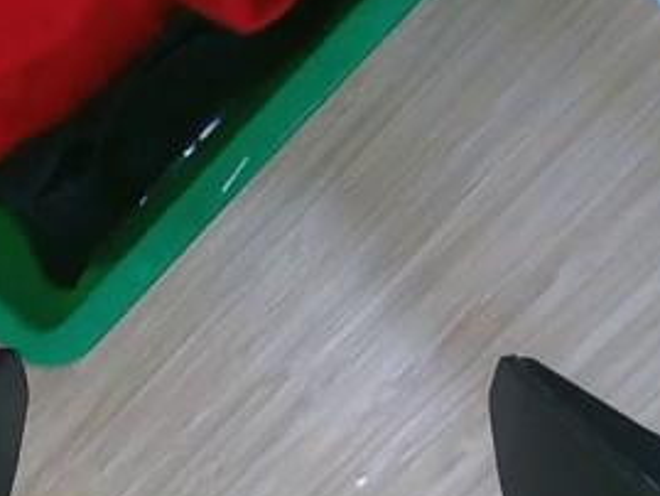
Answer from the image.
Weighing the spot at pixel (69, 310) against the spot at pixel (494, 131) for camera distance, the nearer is the spot at pixel (69, 310).
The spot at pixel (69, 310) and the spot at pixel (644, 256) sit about 7.2 inches from each other.
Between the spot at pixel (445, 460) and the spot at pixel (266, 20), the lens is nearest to the spot at pixel (266, 20).
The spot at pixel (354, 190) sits 12.6 inches from the camera.
